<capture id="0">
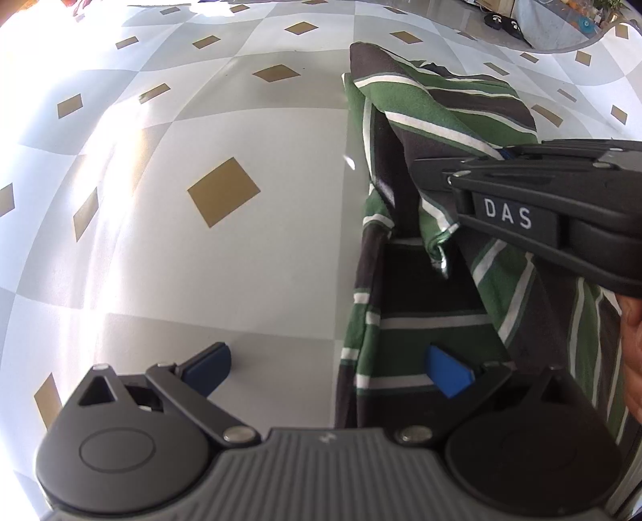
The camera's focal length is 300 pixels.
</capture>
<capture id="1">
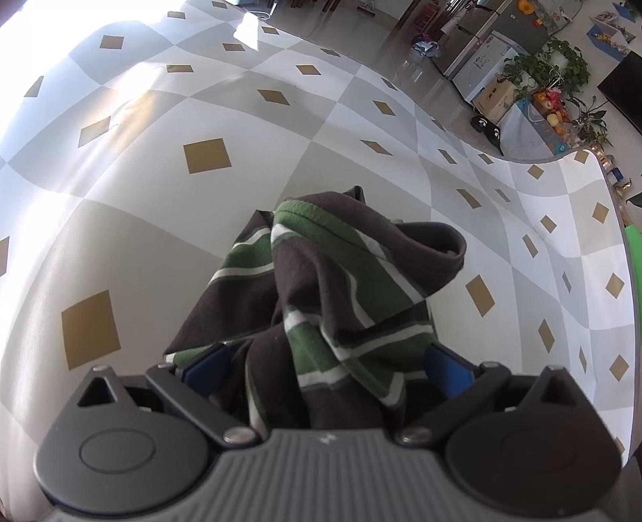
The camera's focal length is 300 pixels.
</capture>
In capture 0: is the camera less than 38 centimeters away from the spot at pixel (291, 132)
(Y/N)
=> Y
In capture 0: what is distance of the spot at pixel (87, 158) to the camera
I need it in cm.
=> About 24.7 centimeters from the camera.
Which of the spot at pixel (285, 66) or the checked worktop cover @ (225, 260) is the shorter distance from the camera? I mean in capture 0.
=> The checked worktop cover @ (225, 260), I think.
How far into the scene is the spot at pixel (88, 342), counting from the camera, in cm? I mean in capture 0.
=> The depth is 16.2 centimeters.
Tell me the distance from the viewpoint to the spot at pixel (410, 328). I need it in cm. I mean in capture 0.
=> That's 15.7 centimeters.
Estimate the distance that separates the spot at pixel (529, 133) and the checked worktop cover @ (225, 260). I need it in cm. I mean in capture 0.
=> Roughly 26.1 centimeters.
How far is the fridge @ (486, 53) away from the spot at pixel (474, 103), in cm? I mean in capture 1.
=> Around 56.4 centimeters.
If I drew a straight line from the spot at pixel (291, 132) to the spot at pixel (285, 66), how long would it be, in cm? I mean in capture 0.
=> The distance is about 16.1 centimeters.
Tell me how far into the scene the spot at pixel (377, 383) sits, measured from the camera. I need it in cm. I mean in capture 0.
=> Close to 14.5 centimeters.
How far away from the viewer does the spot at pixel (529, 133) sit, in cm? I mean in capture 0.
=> Its depth is about 19.1 centimeters.
